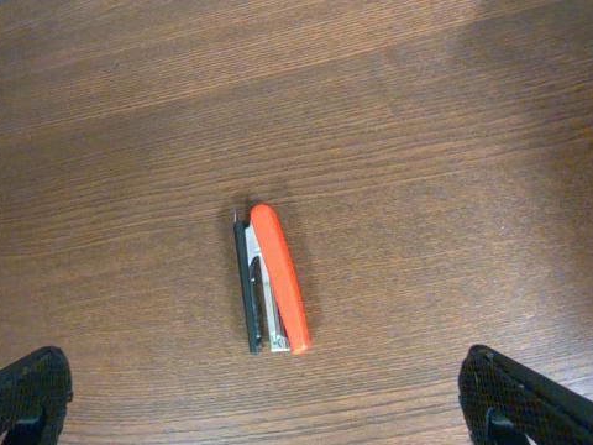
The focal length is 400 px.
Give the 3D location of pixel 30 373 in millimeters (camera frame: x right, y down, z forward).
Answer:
(-54, 31, 77)

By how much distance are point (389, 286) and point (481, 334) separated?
6.5 centimetres

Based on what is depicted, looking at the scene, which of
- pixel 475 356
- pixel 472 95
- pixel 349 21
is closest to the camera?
pixel 475 356

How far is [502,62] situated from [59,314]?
39.0 centimetres

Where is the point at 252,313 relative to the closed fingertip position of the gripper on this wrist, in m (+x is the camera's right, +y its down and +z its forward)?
(-0.024, 0.030, 0.186)

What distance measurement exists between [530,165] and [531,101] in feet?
0.147

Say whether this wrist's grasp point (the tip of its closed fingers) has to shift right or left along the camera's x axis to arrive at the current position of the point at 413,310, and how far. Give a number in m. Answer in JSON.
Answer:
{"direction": "right", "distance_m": 0.086}

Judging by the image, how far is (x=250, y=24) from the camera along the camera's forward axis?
1.071 feet

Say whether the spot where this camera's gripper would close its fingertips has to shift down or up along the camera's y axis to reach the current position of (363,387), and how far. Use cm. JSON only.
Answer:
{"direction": "down", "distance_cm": 7.8}

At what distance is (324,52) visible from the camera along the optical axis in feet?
1.030

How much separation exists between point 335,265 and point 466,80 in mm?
162

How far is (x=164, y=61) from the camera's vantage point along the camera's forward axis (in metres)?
0.333

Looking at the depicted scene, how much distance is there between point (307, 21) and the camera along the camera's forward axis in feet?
1.048

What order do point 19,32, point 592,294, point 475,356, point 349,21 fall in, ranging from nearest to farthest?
point 475,356 < point 592,294 < point 349,21 < point 19,32

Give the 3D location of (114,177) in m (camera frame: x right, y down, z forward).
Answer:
(-0.153, -0.038, 0.325)

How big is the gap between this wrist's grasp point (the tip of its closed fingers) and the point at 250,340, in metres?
0.196

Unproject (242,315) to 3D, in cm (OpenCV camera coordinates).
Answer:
(-4.0, 6.9, 29.4)

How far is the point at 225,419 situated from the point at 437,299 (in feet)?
0.566

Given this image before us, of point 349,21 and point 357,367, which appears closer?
point 357,367

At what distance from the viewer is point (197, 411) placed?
0.949 ft

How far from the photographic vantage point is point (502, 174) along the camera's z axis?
283 millimetres

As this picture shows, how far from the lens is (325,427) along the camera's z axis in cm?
27.6

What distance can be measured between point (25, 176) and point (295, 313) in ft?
0.884

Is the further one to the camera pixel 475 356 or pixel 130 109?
pixel 130 109

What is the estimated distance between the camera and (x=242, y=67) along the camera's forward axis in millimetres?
322

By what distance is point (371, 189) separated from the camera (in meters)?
0.294

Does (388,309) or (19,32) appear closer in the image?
(388,309)
